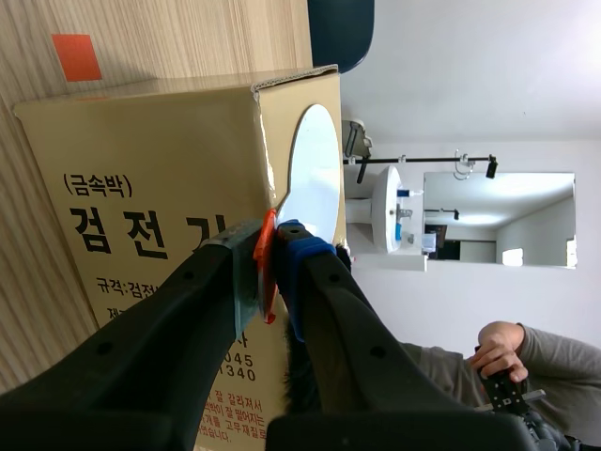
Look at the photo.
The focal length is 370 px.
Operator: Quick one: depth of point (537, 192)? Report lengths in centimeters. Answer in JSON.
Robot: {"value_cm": 231}
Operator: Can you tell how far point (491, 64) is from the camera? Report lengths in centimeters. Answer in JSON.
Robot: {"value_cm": 153}
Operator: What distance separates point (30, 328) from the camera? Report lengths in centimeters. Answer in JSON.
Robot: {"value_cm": 16}
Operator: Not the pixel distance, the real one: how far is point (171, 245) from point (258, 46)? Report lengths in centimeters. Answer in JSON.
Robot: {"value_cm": 28}
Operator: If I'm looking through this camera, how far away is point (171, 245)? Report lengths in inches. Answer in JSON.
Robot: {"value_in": 6}
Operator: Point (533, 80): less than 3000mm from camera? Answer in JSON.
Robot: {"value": true}
